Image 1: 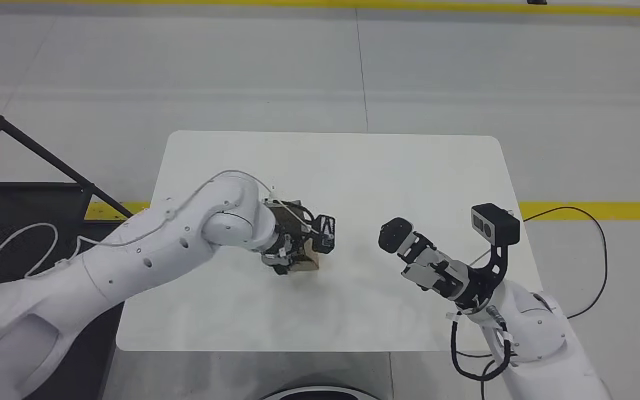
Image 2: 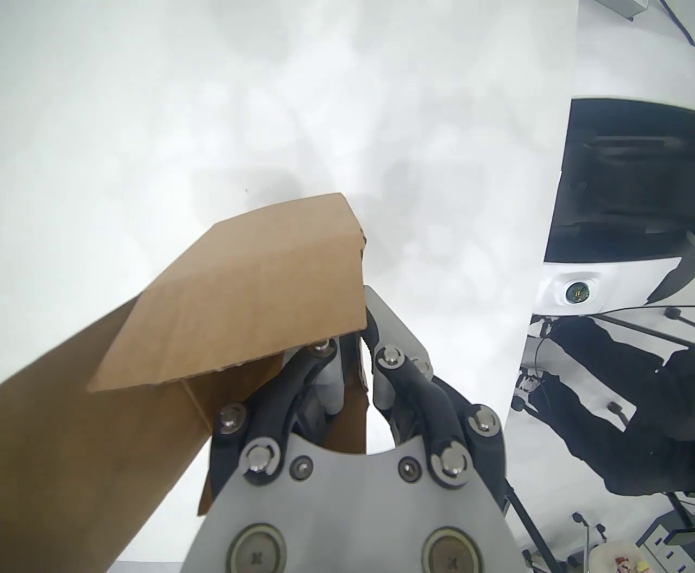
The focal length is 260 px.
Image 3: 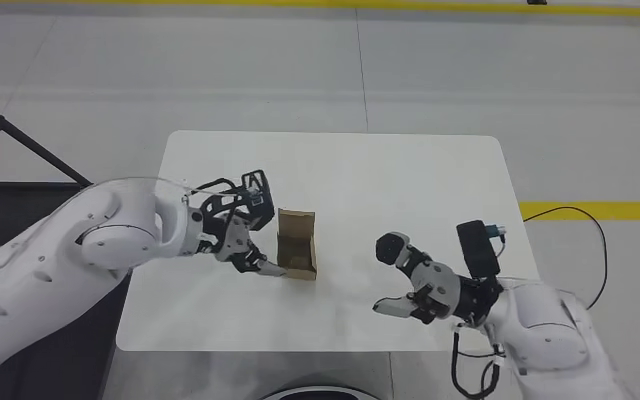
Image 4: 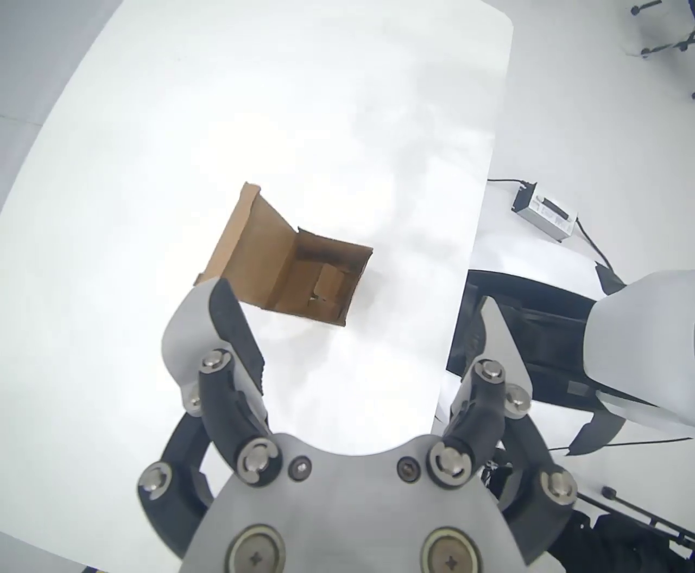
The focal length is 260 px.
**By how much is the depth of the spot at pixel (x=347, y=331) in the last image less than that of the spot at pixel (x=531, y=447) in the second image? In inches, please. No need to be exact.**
30 inches

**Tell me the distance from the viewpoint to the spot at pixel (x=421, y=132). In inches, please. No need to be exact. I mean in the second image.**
about 7 inches

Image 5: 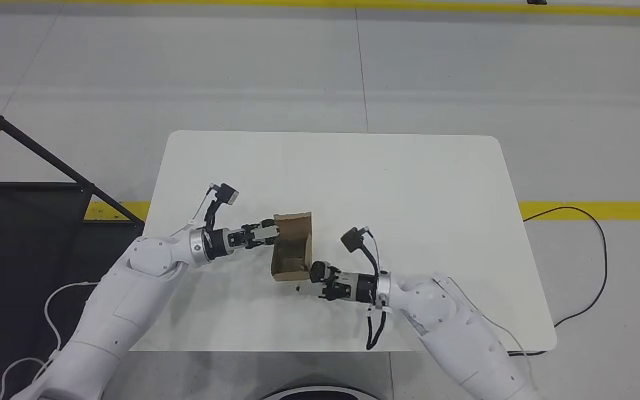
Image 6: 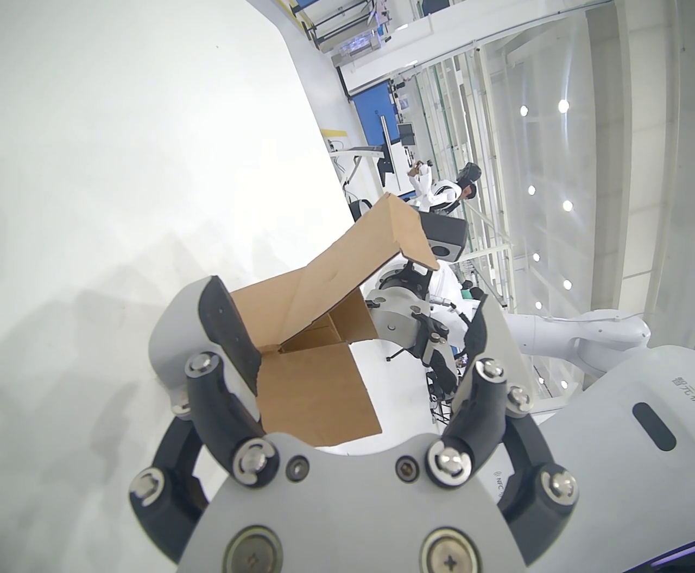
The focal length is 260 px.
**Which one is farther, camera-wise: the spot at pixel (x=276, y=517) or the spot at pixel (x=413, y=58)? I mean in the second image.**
the spot at pixel (x=413, y=58)

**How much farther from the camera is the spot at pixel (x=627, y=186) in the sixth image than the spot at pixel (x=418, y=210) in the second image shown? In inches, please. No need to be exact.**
145 inches

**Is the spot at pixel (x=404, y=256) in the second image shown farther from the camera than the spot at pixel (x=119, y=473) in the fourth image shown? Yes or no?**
no

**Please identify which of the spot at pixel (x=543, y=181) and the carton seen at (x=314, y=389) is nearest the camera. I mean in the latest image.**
the carton seen at (x=314, y=389)

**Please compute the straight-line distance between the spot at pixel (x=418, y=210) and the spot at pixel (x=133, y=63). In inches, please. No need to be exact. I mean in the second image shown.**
about 8 inches

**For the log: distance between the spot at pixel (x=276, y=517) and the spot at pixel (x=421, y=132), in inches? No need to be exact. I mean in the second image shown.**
about 8 inches

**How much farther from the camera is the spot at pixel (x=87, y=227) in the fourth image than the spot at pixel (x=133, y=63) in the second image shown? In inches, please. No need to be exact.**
6 inches

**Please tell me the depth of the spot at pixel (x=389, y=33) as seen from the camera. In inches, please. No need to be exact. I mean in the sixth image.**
about 163 inches

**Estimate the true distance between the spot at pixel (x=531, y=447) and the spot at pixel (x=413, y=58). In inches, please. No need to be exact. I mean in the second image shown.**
about 58 inches

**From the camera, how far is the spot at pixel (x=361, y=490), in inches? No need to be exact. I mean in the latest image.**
about 2 inches

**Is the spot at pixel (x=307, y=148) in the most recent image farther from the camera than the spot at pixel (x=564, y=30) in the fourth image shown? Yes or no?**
no

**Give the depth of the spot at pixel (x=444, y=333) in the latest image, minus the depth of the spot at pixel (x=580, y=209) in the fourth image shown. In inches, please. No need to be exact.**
-37 inches

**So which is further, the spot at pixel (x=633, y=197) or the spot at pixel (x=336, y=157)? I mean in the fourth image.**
the spot at pixel (x=633, y=197)

